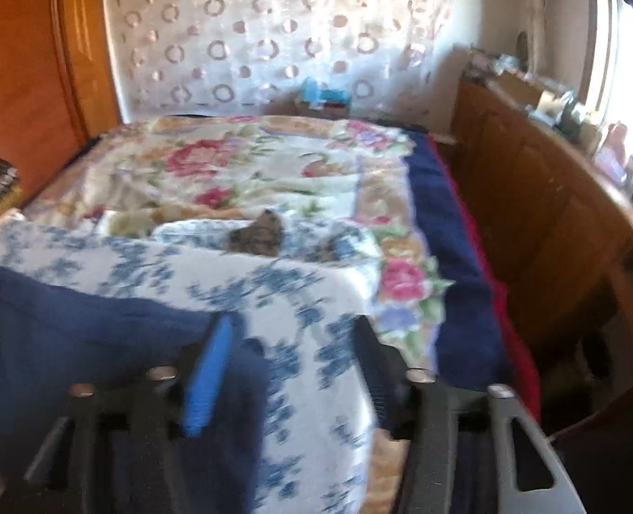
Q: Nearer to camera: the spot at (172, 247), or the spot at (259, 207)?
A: the spot at (172, 247)
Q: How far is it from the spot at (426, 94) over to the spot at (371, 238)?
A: 1506 millimeters
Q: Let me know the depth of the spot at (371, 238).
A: 640 millimeters
